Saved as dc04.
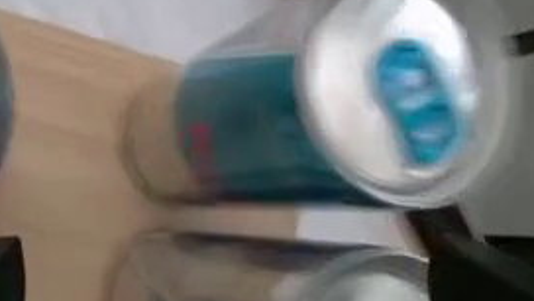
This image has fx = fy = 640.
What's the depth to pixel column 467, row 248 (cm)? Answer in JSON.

{"result_cm": 10.2}

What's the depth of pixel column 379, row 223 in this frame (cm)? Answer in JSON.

{"result_cm": 34.6}

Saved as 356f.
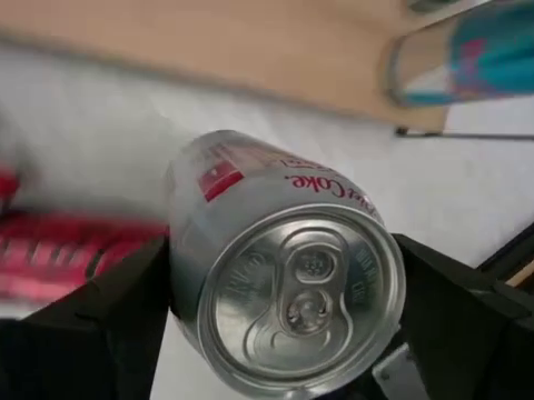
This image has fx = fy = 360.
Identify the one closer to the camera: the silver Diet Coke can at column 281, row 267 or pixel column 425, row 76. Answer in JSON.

{"result": "silver Diet Coke can at column 281, row 267"}

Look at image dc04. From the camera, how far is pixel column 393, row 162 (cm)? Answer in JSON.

{"result_cm": 13.3}

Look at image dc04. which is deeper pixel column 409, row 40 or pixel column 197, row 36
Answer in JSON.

{"result": "pixel column 197, row 36"}

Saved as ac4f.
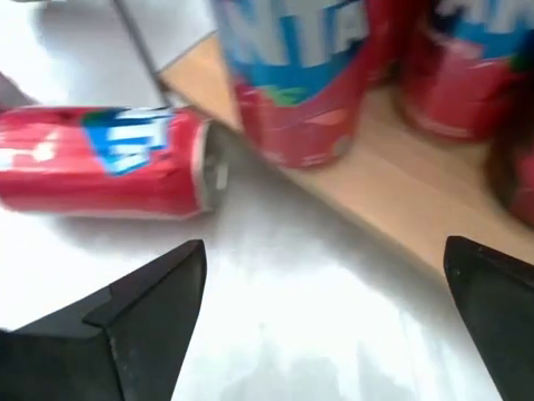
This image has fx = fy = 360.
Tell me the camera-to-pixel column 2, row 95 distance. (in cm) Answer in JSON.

{"result_cm": 24.6}

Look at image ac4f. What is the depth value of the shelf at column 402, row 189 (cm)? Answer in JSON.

{"result_cm": 18.9}

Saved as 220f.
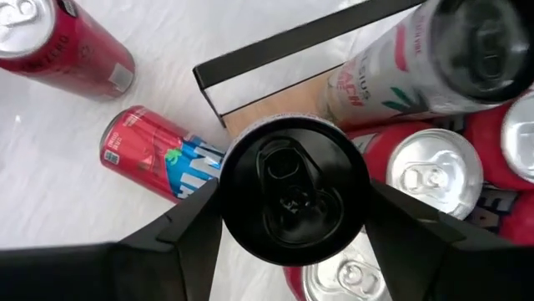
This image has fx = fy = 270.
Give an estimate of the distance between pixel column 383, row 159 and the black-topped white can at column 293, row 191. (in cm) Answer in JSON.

{"result_cm": 7.4}

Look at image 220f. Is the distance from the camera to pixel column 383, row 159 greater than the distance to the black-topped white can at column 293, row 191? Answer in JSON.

{"result": true}

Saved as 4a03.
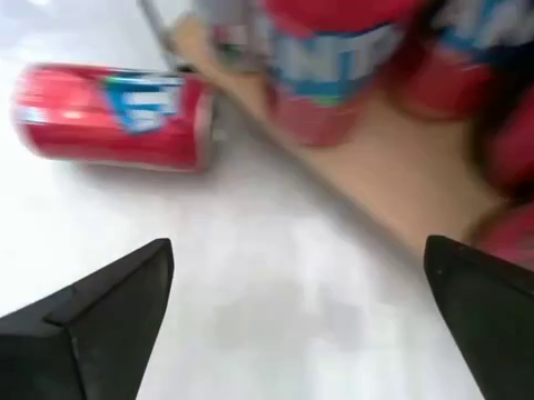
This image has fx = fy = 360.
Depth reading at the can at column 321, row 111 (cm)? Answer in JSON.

{"result_cm": 17.8}

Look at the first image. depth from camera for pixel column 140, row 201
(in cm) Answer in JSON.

{"result_cm": 24.4}

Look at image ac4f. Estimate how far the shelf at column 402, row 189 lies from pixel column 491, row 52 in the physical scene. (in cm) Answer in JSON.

{"result_cm": 7.6}

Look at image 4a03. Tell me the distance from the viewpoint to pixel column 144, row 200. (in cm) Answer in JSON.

{"result_cm": 27.3}

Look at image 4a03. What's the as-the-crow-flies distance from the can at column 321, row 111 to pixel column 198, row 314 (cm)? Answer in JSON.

{"result_cm": 15.9}

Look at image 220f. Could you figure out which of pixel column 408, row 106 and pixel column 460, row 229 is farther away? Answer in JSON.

{"result": "pixel column 408, row 106"}

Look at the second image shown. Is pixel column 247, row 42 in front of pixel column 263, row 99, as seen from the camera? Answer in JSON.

{"result": true}

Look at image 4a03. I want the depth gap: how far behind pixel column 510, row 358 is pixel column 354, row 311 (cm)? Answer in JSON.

{"result_cm": 16.8}

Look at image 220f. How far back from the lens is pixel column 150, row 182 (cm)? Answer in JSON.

{"result_cm": 23.4}

